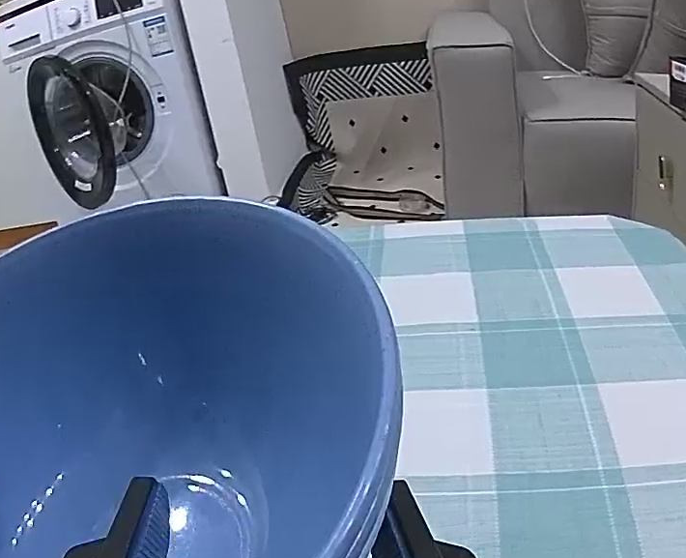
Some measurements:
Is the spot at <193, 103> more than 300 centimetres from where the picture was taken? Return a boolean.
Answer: False
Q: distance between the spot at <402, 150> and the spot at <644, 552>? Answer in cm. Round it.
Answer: Just about 197 centimetres.
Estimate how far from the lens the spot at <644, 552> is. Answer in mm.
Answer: It's about 239 millimetres away.
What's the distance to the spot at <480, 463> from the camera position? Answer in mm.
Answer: Depth: 310 millimetres.
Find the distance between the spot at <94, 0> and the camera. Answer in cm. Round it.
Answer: It's roughly 144 centimetres from the lens.
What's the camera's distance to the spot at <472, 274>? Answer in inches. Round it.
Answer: The camera is 19 inches from the spot at <472, 274>.
